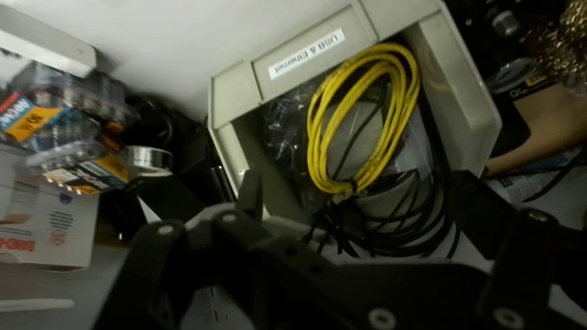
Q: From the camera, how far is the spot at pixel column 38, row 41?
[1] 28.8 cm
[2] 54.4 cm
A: [1]
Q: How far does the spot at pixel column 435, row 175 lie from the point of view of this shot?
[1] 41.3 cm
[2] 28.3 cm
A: [1]
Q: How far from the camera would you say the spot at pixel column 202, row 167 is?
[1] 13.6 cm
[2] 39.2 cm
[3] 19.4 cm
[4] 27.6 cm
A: [2]
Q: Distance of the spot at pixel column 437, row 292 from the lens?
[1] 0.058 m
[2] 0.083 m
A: [2]
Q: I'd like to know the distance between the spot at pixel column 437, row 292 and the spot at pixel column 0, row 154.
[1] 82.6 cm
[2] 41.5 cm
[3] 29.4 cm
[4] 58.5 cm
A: [2]
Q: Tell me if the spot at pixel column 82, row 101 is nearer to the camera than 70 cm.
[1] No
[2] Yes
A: [2]
